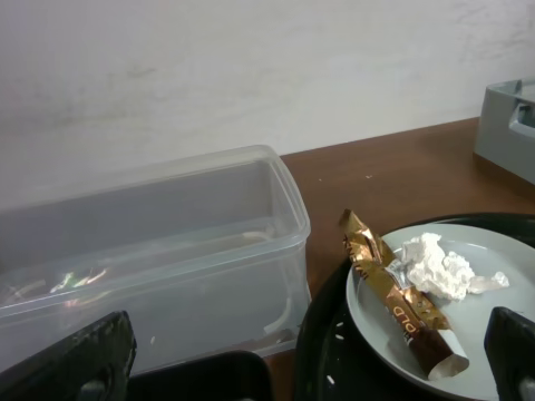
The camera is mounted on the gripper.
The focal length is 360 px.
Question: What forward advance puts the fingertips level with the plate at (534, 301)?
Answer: Around 16.7 centimetres.

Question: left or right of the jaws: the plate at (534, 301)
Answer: Right.

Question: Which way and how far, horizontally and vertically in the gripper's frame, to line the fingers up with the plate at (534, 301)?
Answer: 19.0 centimetres to the right, 13.9 centimetres down.

